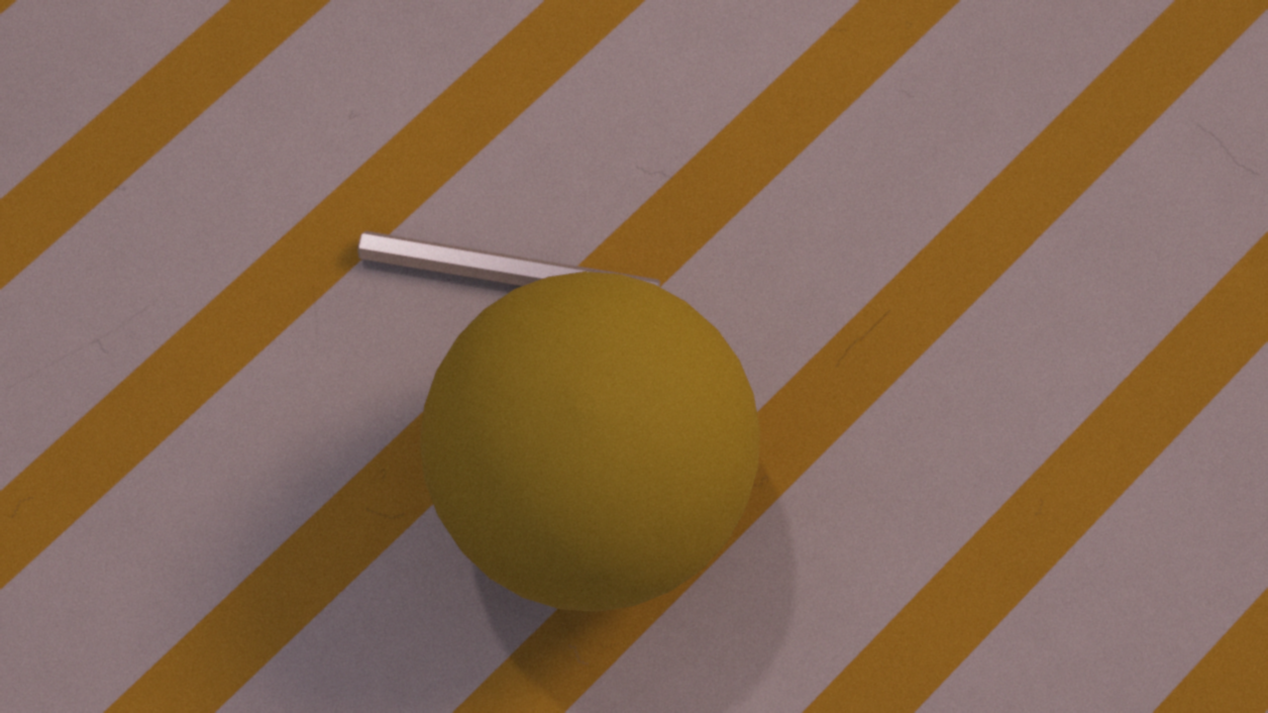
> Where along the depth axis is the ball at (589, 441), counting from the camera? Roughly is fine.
About 22 cm.
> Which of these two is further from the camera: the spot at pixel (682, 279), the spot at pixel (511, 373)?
The spot at pixel (682, 279).
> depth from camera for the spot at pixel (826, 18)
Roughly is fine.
About 28 cm.
